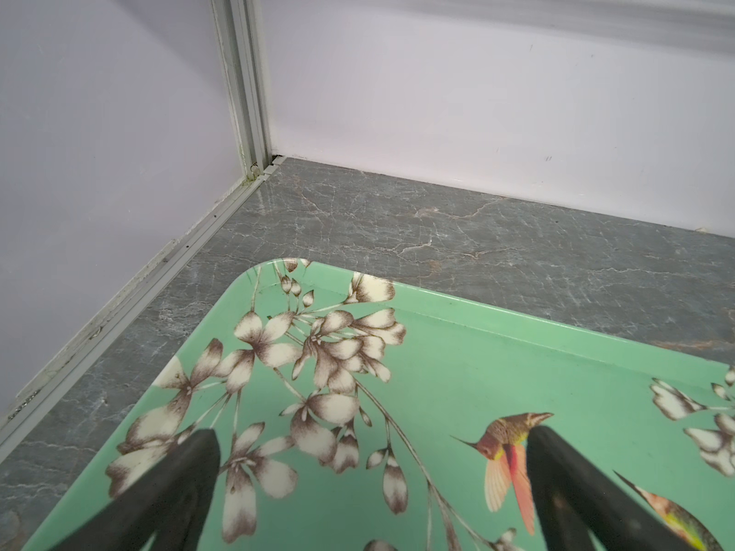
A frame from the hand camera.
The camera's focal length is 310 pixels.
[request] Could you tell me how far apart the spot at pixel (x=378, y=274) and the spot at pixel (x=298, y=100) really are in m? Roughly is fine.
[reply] Approx. 0.27 m
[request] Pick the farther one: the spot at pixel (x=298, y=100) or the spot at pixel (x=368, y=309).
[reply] The spot at pixel (x=298, y=100)
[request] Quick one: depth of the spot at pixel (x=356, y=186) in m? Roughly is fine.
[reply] Approx. 0.39 m
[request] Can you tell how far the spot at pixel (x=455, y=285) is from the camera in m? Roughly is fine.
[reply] Approx. 0.28 m
